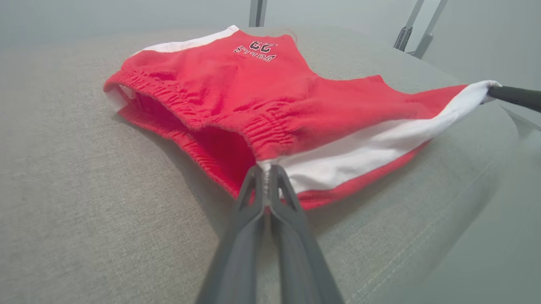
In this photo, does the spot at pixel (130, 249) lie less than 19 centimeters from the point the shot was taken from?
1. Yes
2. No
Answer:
1
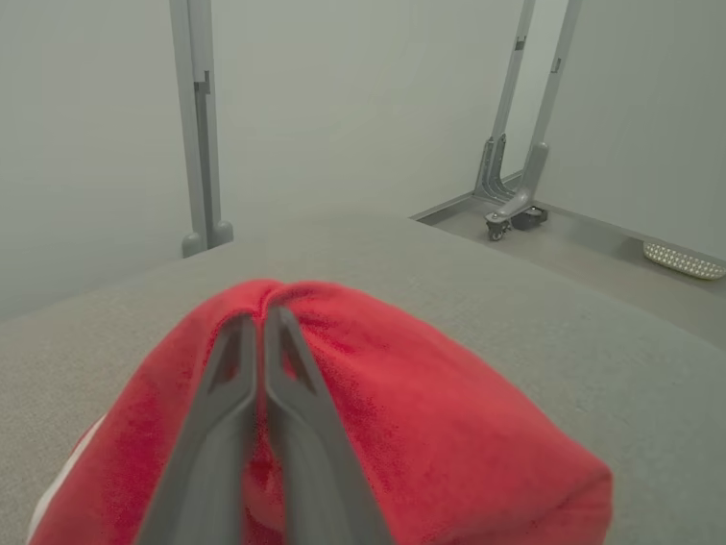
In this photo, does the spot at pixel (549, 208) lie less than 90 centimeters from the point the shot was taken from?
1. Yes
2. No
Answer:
2
